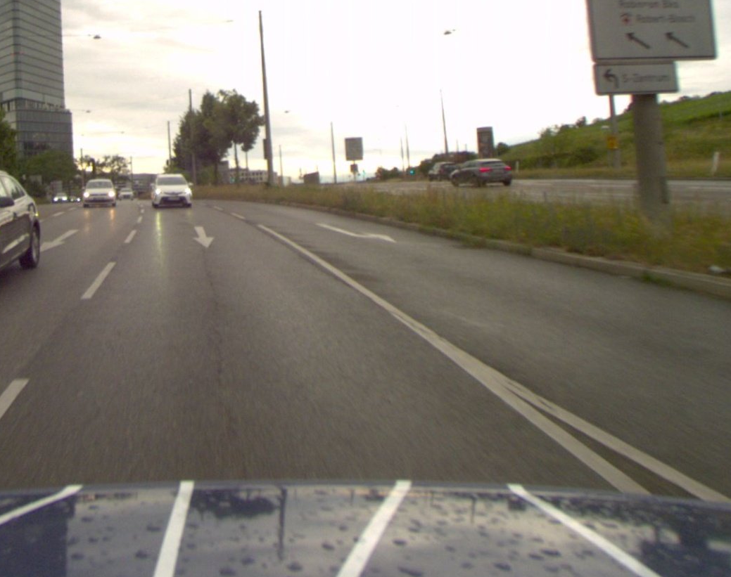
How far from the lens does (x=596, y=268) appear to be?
32.9 ft

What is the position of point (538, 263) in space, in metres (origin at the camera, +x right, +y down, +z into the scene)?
(2.44, -0.46, 10.97)

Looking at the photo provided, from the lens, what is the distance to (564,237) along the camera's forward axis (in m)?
10.6

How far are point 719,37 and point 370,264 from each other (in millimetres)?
6433

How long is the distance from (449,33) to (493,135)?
2227cm

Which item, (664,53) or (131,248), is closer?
(664,53)

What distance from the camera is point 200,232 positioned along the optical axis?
51.9ft

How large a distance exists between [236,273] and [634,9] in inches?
290

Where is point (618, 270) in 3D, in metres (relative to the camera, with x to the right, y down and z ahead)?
(3.14, -0.35, 9.83)

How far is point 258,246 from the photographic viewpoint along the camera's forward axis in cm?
1349

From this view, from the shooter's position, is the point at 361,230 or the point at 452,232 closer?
the point at 452,232

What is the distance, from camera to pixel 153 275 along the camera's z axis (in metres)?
9.51

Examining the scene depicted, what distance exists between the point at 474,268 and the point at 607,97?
10.7 feet

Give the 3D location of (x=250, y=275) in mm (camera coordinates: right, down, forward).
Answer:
(-1795, -169, 9778)

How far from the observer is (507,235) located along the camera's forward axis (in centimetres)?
1238

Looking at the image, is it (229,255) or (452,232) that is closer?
(229,255)

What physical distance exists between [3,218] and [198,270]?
3405 millimetres

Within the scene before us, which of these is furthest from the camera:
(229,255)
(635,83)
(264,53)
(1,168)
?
(1,168)

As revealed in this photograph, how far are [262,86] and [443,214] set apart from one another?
89.2ft

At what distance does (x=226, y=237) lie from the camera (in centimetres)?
1531

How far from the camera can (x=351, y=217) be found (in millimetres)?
20640

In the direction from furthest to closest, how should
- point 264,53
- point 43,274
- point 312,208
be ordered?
point 264,53 > point 312,208 > point 43,274

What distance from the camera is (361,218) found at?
1959 cm
